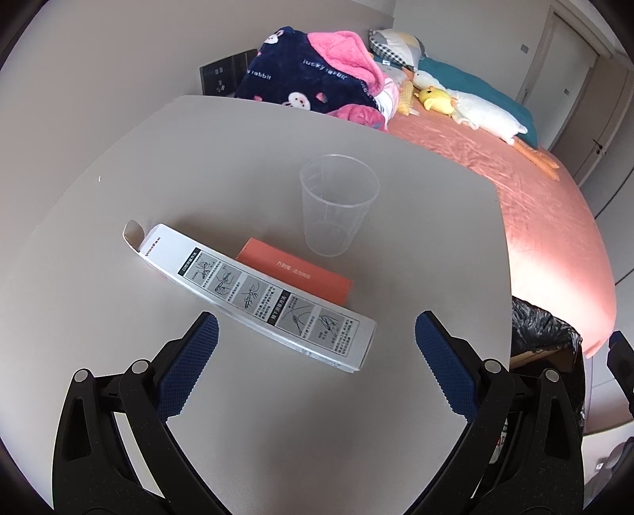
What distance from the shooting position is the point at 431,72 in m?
1.15

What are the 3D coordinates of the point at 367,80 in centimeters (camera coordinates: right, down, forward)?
(8.9, -31.5, 36.3)

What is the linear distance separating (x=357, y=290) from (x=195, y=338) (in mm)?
101

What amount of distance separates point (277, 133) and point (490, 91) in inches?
69.79

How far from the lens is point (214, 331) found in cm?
10.1

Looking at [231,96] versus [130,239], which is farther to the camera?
[231,96]

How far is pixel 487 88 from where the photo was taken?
109.7 cm

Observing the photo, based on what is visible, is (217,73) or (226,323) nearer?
(226,323)

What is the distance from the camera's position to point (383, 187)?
8.16 inches

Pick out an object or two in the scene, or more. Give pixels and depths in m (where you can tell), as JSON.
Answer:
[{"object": "grey tabletop", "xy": [119, 198], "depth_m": 0.175}, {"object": "orange box", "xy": [297, 275], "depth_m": 0.131}, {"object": "long white carton", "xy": [258, 297], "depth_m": 0.115}, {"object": "bin", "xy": [543, 329]}, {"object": "clear plastic cup", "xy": [337, 206]}]

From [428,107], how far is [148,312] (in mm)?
1371

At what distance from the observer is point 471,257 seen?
0.18 m

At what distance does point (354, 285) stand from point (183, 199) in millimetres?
153

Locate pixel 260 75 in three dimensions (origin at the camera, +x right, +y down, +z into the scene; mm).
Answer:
(-109, -336, 366)

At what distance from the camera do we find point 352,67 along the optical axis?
1.196 ft

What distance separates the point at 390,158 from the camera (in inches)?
9.24

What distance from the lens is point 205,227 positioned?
167mm

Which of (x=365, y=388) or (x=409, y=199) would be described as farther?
(x=409, y=199)
